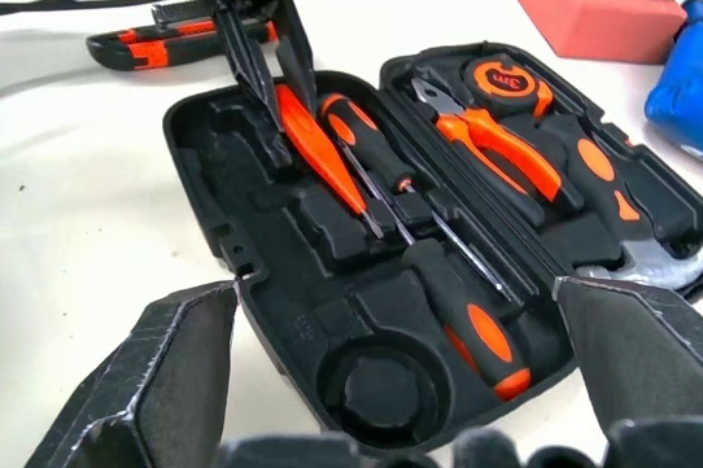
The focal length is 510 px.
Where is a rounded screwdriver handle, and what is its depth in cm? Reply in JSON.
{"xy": [471, 322], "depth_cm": 24.5}
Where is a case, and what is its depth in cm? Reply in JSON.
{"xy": [341, 315], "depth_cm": 24.3}
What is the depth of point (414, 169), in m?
0.31
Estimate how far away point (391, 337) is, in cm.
23.9
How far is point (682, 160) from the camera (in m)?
0.40
